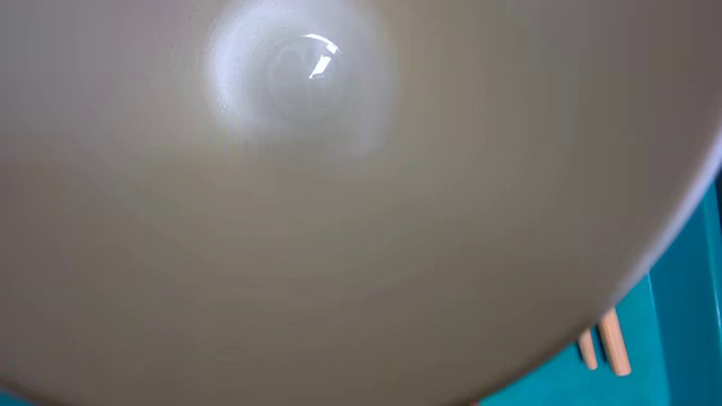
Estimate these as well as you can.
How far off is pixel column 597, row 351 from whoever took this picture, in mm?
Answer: ~144 mm.
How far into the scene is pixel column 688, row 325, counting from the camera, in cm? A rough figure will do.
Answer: ~14 cm.
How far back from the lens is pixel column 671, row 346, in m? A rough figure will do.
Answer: ~0.14 m.
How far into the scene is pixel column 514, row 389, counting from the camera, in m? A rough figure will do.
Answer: ~0.14 m.
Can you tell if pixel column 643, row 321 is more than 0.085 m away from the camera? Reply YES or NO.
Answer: YES.
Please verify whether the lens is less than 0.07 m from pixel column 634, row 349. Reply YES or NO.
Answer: NO.
